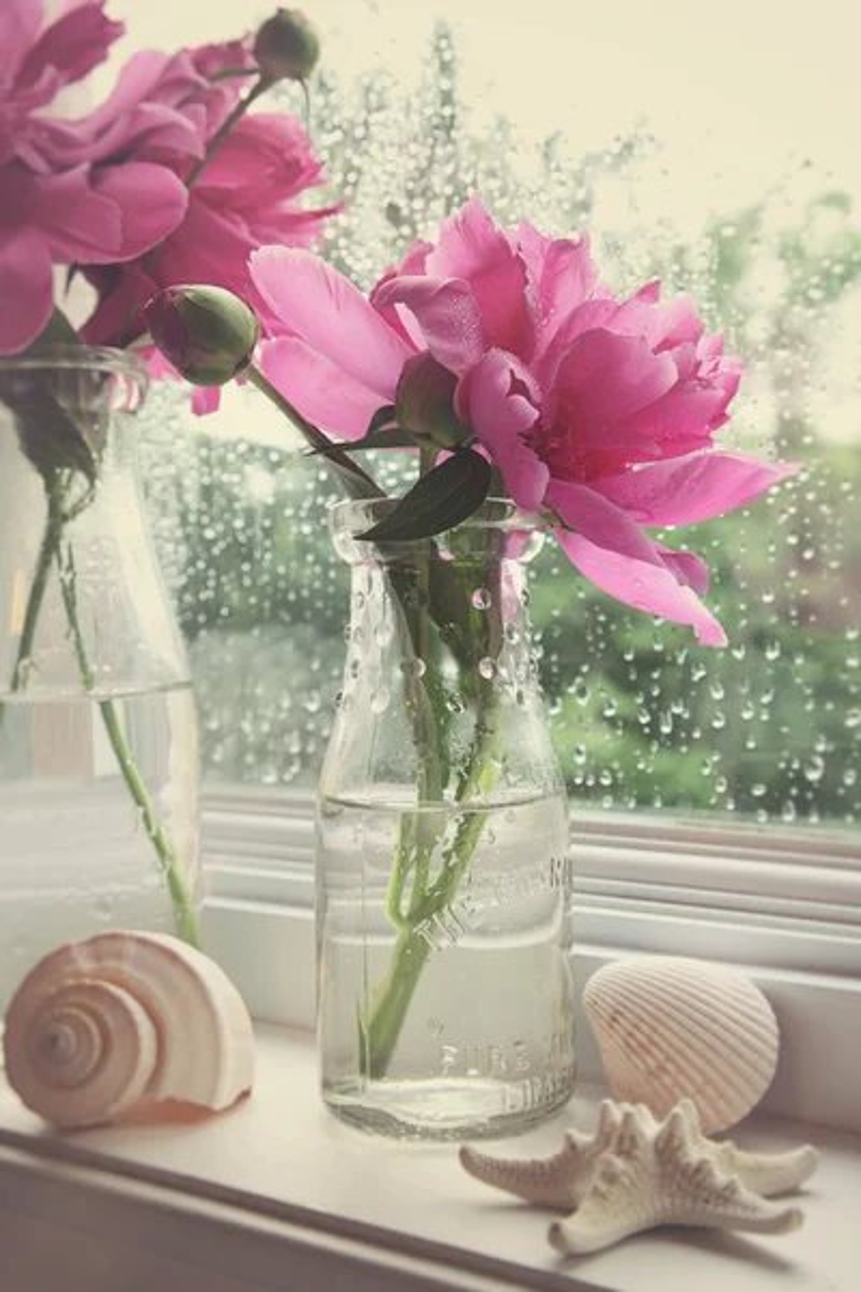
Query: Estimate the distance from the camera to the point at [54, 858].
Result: About 545 mm
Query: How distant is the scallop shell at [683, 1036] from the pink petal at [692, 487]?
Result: About 124 mm
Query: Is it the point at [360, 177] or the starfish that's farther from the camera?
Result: The point at [360, 177]
